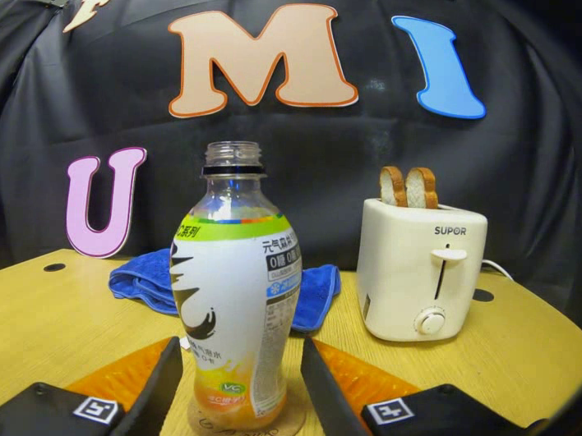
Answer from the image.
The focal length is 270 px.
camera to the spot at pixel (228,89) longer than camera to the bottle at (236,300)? yes
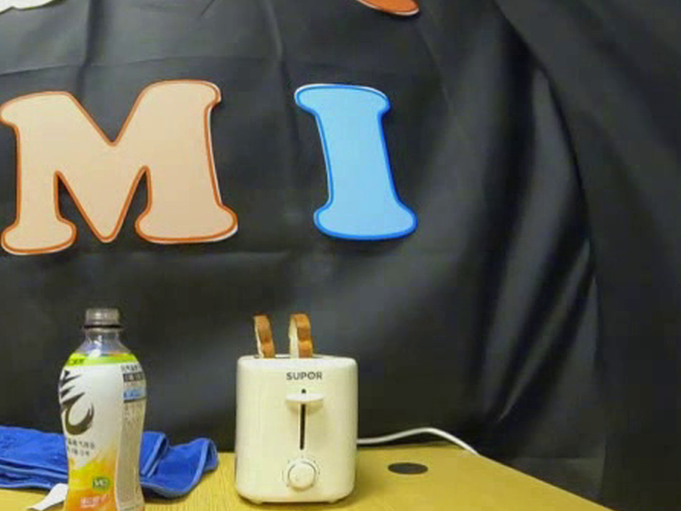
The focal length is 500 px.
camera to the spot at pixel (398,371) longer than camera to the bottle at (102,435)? yes
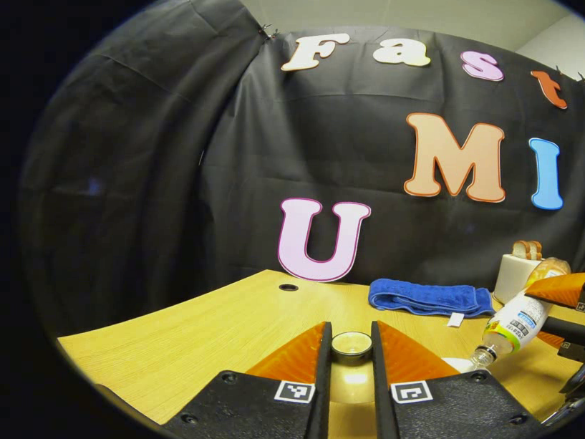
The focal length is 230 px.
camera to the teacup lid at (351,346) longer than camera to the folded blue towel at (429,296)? no
